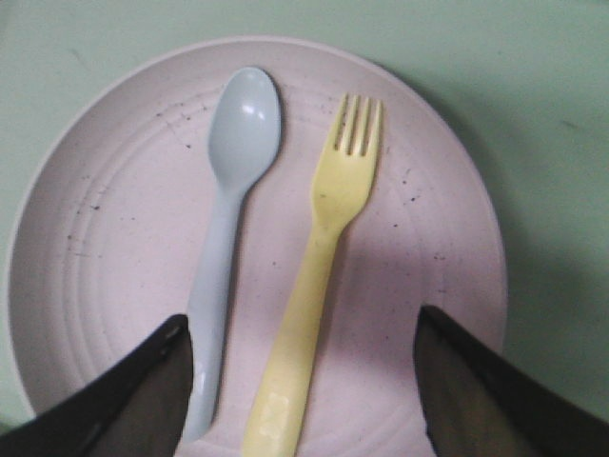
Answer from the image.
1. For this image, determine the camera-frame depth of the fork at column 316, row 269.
196 mm
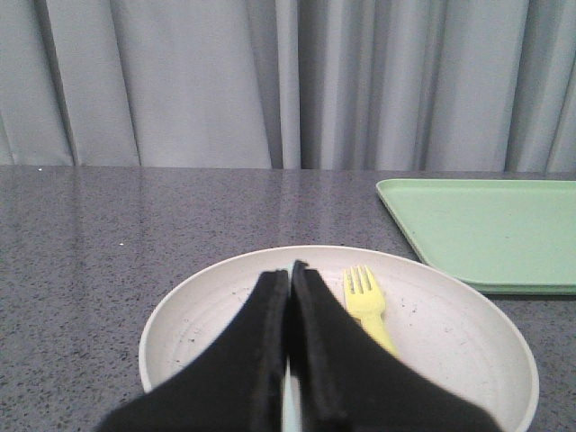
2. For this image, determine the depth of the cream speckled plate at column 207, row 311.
284 mm
